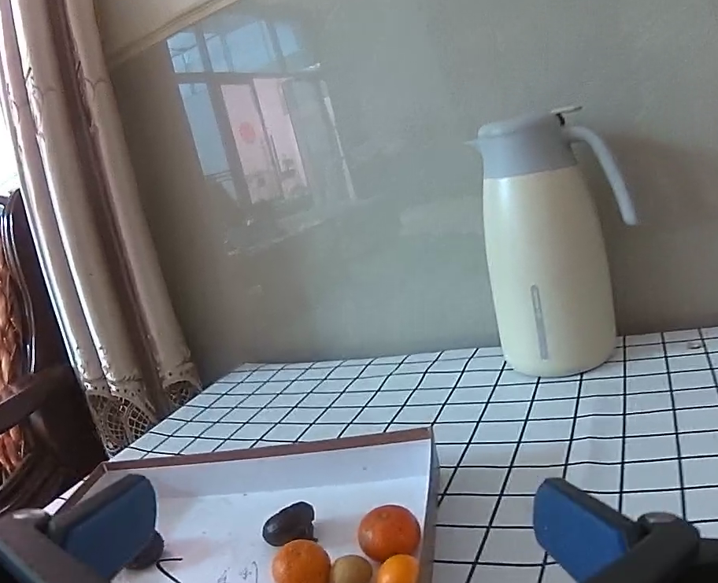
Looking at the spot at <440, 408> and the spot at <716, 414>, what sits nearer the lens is the spot at <716, 414>.
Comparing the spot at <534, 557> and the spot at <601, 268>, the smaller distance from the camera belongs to the spot at <534, 557>.
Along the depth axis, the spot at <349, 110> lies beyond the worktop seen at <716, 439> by 33 cm.
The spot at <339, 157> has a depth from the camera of 75 cm.
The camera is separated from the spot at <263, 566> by 39 cm.
